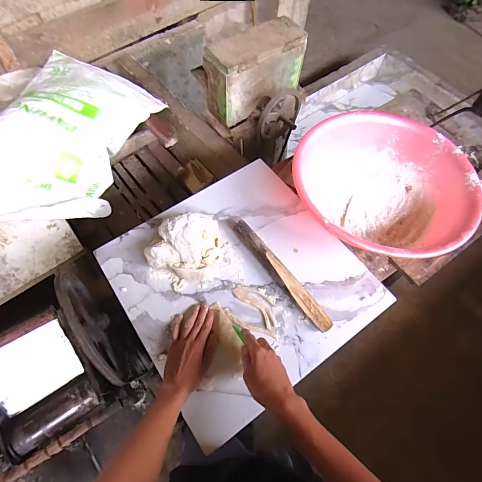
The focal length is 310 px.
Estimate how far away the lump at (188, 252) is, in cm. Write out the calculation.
Edge pixels: (143, 253), (223, 253)
Real span ~ 17.8 cm
Apparent span = 223 - 143 = 80 px
Depth = focal length * real span / apparent span = 310 * 17.8 / 80 = 69.0 cm
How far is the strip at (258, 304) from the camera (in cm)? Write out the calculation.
Edge pixels: (236, 285), (276, 326)
Real span ~ 12.3 cm
Apparent span = sqrt((276 - 236)**2 + (326 - 285)**2) = 57 px
Depth = focal length * real span / apparent span = 310 * 12.3 / 57 = 66.9 cm
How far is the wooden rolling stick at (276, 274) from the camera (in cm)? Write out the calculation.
Edge pixels: (232, 220), (328, 330)
Real span ~ 32.4 cm
Apparent span = sqrt((328 - 232)**2 + (330 - 220)**2) = 146 px
Depth = focal length * real span / apparent span = 310 * 32.4 / 146 = 68.8 cm
